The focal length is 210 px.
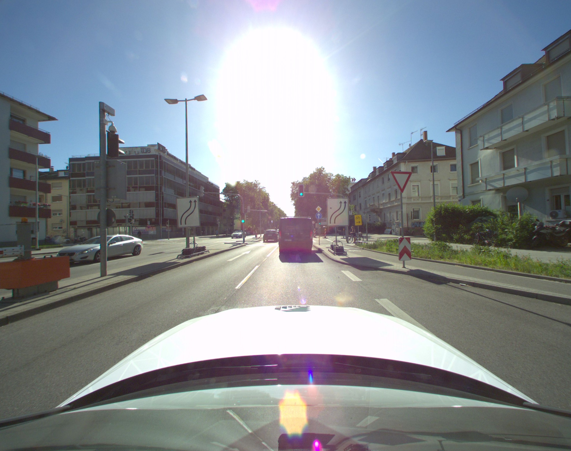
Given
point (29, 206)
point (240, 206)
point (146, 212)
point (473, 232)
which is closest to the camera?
point (473, 232)

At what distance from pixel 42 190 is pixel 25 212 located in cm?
283

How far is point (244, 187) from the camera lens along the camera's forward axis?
70.1 meters

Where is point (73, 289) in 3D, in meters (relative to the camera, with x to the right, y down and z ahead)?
(-5.09, 1.50, 5.03)

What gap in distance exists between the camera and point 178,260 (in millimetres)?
9279

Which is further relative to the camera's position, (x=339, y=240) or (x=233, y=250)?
(x=339, y=240)

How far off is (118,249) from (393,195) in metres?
37.6

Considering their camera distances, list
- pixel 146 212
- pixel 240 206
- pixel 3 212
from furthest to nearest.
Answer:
pixel 240 206 → pixel 146 212 → pixel 3 212

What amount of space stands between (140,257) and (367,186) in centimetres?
4744

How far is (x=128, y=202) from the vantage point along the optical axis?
1676 inches

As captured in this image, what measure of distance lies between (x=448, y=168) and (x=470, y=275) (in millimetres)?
34415

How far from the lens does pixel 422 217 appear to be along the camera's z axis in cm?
3321

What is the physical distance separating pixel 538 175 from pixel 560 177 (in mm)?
1164

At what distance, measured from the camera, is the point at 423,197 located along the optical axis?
3320 cm

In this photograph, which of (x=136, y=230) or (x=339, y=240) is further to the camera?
(x=136, y=230)

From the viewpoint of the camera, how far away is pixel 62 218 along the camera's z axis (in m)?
43.4

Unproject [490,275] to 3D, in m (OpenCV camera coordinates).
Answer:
(5.65, 1.44, 6.02)

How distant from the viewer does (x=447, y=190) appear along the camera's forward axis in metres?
32.9

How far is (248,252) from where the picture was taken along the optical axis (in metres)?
13.7

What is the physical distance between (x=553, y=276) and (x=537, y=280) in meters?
0.56

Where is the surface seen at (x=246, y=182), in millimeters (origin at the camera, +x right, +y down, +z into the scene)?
(-14829, -14049, 73598)

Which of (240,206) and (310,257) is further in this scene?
(240,206)

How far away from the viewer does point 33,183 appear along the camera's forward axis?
22.1 meters
